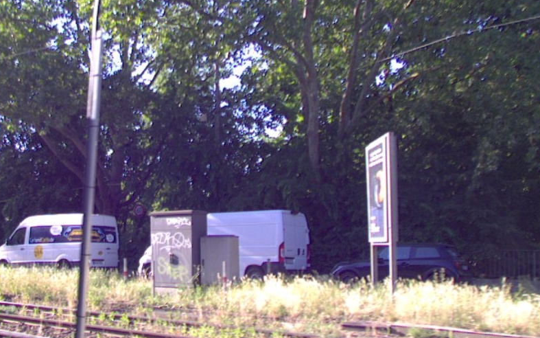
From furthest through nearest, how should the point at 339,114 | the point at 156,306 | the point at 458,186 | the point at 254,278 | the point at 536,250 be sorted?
the point at 339,114
the point at 458,186
the point at 536,250
the point at 254,278
the point at 156,306

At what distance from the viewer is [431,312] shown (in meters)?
11.5

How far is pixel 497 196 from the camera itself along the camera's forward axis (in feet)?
84.2

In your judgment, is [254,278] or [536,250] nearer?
[254,278]

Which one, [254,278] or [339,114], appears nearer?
[254,278]

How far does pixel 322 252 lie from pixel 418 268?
845 centimetres

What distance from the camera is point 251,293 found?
44.9 ft

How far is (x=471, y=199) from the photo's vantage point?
25.8m

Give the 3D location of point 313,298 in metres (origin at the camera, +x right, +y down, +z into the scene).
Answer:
(0.76, 2.29, 12.66)

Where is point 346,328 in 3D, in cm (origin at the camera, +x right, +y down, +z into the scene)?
(121, 251, 1135)

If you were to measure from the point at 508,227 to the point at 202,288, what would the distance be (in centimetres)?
1374

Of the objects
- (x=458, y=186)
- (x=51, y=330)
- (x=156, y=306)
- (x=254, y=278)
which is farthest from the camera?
(x=458, y=186)

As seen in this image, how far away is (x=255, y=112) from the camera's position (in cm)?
2999

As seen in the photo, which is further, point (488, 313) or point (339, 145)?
point (339, 145)

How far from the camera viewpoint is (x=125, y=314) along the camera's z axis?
1389cm

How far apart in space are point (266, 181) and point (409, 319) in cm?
1729

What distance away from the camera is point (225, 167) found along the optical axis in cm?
2944

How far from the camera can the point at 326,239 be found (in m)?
27.1

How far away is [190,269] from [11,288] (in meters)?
4.98

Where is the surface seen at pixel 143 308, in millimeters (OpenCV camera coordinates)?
(-2586, 2782, 13803)

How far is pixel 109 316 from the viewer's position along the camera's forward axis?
13.0 m

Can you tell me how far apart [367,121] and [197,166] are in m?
7.34

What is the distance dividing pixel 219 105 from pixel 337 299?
19341 mm
